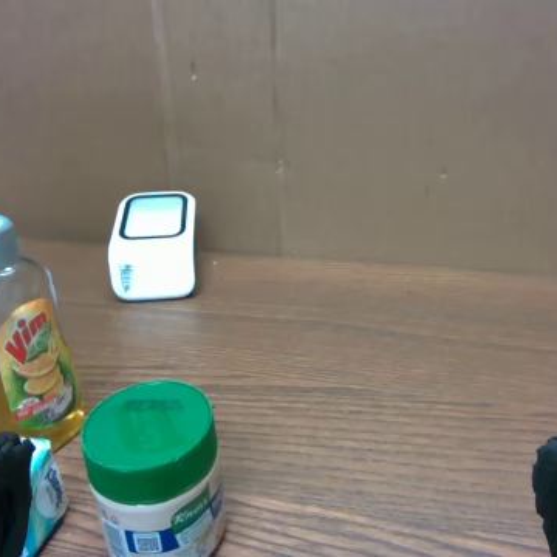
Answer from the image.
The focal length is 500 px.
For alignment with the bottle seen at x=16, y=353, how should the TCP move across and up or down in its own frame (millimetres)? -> 174 millimetres to the left and 100 millimetres down
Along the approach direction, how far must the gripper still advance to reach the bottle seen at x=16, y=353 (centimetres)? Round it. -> 19 centimetres
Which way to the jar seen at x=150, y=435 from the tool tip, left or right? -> left
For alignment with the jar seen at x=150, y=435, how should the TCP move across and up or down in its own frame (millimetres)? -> 72 millimetres to the left and 102 millimetres down
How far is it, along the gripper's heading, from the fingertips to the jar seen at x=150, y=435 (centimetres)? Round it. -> 12 centimetres
